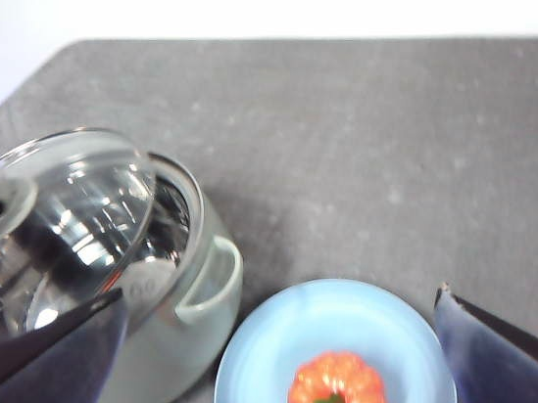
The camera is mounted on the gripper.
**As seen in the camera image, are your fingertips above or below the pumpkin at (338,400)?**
Above.

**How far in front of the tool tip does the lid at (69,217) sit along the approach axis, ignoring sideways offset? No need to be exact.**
12 inches.

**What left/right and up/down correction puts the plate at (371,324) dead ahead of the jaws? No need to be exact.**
Right: 3 inches; down: 7 inches.

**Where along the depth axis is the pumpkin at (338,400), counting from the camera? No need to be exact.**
13 inches.

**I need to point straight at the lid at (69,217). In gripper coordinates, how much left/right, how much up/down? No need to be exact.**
Left: 9 inches; down: 4 inches.

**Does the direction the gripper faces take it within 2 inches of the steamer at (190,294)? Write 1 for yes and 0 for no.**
0

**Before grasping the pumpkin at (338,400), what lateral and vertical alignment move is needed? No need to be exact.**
Right: 2 inches; down: 7 inches.

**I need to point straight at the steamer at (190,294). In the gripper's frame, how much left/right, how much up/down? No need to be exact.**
Left: 3 inches; down: 4 inches.

